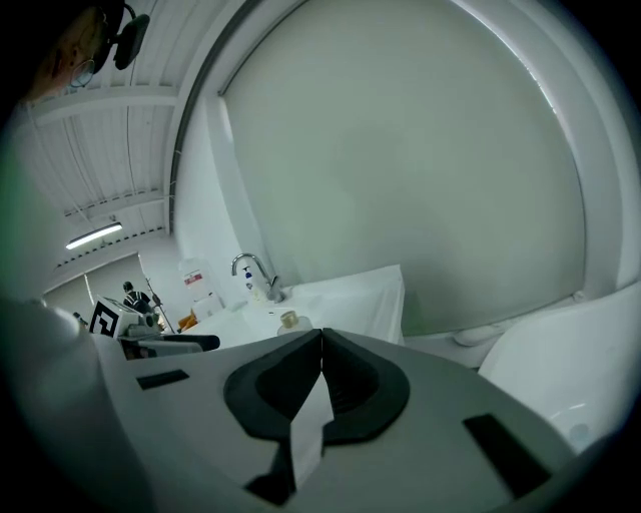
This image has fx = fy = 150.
[request] Between the point at column 211, row 137 and the bottle at column 288, row 322, which is further from where the shot was taken?
[reply] Probably the point at column 211, row 137.
[request] From the camera, how far is the point at column 403, row 127?
[reply] Close to 385 mm.
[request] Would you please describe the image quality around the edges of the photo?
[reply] The view is strongly curved by a wide-angle lens, with dark, blurry areas around the edges.
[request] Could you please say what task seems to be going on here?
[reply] A gripper seems to be holding a thin, pale, flat item near a sink, though the exact task isn't clear.
[request] In this picture, how far from the camera is the point at column 220, row 336?
[reply] 628 mm or so.
[request] Find the depth of the point at column 225, row 276.
[reply] Close to 1122 mm.
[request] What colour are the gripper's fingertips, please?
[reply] The gripper's fingertips are black.
